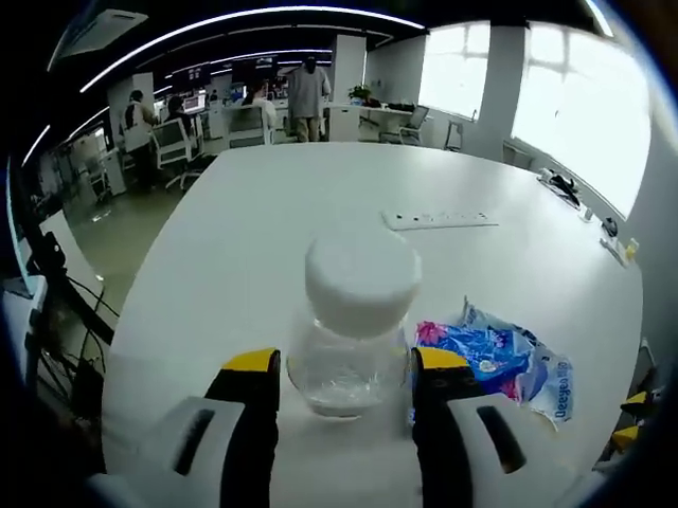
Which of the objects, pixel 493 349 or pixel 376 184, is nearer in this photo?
pixel 493 349

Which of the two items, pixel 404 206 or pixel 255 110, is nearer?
pixel 404 206

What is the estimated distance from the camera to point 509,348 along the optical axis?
17.8 cm

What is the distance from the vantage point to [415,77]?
11.335 ft

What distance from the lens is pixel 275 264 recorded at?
0.296 meters

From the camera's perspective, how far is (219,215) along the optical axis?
0.378m

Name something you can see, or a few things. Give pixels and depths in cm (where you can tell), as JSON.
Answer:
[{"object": "white lid", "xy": [352, 323]}, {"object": "big white table", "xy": [265, 212], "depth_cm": 39.3}, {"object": "white power strip", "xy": [440, 219], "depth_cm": 41.7}]

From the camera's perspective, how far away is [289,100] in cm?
206.8

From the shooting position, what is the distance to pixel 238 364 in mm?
82

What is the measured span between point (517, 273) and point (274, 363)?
1.336 ft

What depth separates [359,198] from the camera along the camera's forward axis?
452mm

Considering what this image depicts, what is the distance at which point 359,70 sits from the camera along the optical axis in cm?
420.4

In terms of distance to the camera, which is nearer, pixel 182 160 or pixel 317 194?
pixel 317 194

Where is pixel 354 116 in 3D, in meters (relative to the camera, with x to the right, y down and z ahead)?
(0.114, -1.856, 2.672)

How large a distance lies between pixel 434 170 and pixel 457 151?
272.7 cm

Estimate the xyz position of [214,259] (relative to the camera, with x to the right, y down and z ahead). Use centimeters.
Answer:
(-19.5, 1.2, 29.1)

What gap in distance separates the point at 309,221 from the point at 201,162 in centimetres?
315.5

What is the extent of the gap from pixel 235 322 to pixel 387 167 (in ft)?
1.862
